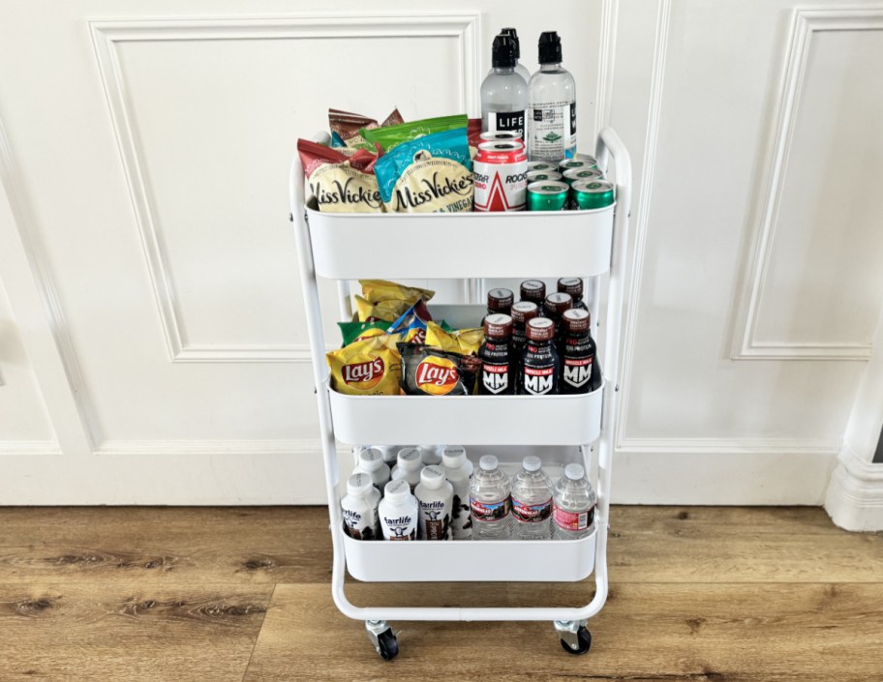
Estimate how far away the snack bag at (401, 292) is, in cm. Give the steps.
Edge pixels: (361, 290), (434, 291)
Actual size: about 12.8 cm
Size in pixels = sqrt((434 - 361)^2 + (291 - 290)^2) = 73 px
Focal length: about 690 px
Distance = focal length * actual size / size in pixels = 690 * 12.8 / 73 = 121.0 cm
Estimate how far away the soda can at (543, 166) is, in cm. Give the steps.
Edge pixels: (527, 166), (558, 165)
Actual size: about 4.4 cm
Size in pixels = sqrt((558 - 527)^2 + (166 - 165)^2) = 31 px
Distance = focal length * actual size / size in pixels = 690 * 4.4 / 31 = 97.9 cm
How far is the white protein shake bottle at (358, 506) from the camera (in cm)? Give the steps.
Edge pixels: (362, 471), (358, 539)
Actual size: about 11.4 cm
Size in pixels = sqrt((362 - 358)^2 + (539 - 471)^2) = 68 px
Distance = focal length * actual size / size in pixels = 690 * 11.4 / 68 = 115.7 cm
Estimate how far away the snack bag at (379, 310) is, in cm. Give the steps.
Edge pixels: (354, 297), (412, 304)
Actual size: about 10.1 cm
Size in pixels = sqrt((412 - 354)^2 + (304 - 297)^2) = 58 px
Distance = focal length * actual size / size in pixels = 690 * 10.1 / 58 = 120.2 cm
